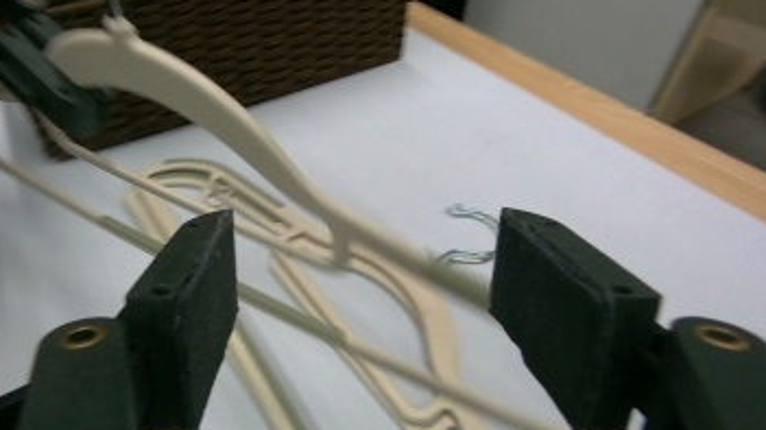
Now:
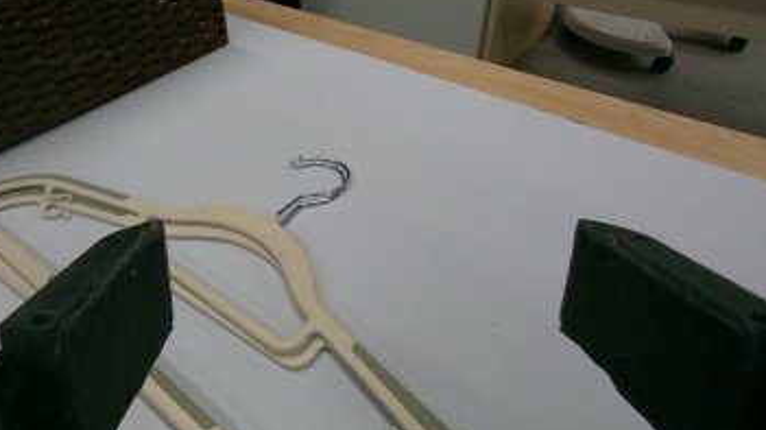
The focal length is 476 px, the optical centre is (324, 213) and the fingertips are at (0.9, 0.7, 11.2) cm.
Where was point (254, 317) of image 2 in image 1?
[389, 375]
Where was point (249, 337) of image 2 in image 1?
[381, 394]
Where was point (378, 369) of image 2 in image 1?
out of view
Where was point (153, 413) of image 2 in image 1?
out of view
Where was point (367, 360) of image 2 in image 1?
out of view
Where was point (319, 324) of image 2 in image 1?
[453, 402]
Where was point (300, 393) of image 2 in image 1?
out of view
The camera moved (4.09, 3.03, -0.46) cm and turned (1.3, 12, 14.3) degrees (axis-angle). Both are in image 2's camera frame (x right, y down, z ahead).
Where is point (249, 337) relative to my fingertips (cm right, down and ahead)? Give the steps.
In image 1: (381, 394)
Lens distortion: small
With the camera's turn undone = (381, 394) rotated by (-1.3, -12, -14.3) degrees = (326, 397)
Shift in x = 326 − 249 = 77 px
Pixels from centre = 326 − 324 = 2 px
Depth = (focal length × move right − pixels from centre × move ahead) / shift = (476 × 4.09 − 2 × (-0.46)) / 77 = (1946.84 − (-0.92)) / 77 = 1947.76 / 77 = 25.3 cm
Right of the camera = (x − centre x) × depth / focal length = (249 − 324) × 25.3 / 476 = -4.0 cm
Down from the camera = (y − centre y) × depth / focal length = (337 − 213) × 25.3 / 476 = 6.6 cm
Offset = (right, down, depth) − fingertips = (-4.0, 6.6, 25.3) − (0.9, 0.7, 11.2) = (-4.9, 5.9, 14.1) cm
Is that point where the fingertips would close? no
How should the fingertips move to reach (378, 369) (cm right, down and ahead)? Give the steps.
In image 1: out of view, so can't triangulate
Depth by eye ≈ 23.9 cm
Right of the camera = (x − centre x) × depth / focal length = (378 − 324) × 23.9 / 476 = 2.7 cm
Down from the camera = (y − centre y) × depth / focal length = (369 − 213) × 23.9 / 476 = 7.8 cm
Offset = (right, down, depth) − fingertips = (2.7, 7.8, 23.9) − (0.9, 0.7, 11.2) = (1.8, 7.1, 12.7) cm
Is that point where the fingertips would close? no
